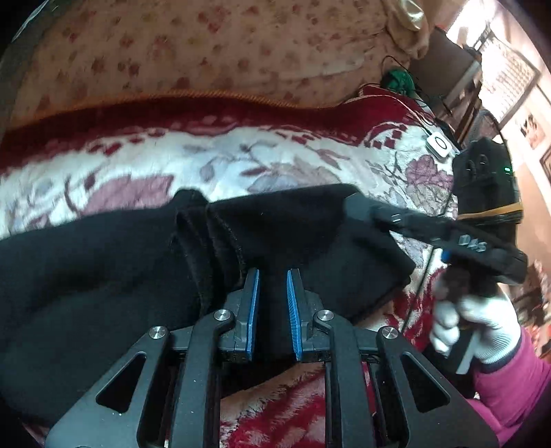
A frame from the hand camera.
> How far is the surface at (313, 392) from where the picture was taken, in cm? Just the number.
12.4
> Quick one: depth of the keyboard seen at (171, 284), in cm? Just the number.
Can't see any keyboard
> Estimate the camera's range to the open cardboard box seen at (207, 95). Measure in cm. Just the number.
Not in frame
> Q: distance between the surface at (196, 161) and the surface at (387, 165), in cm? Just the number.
40.3
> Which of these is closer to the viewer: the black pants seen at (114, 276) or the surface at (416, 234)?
black pants seen at (114, 276)
